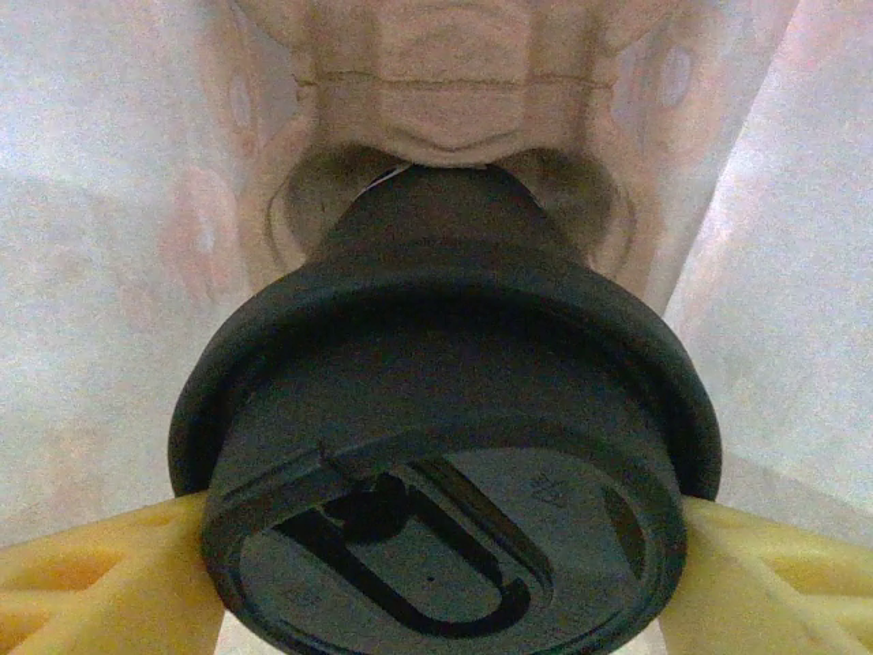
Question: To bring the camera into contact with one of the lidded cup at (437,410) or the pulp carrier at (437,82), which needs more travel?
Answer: the pulp carrier

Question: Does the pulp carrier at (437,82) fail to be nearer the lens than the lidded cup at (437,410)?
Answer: yes

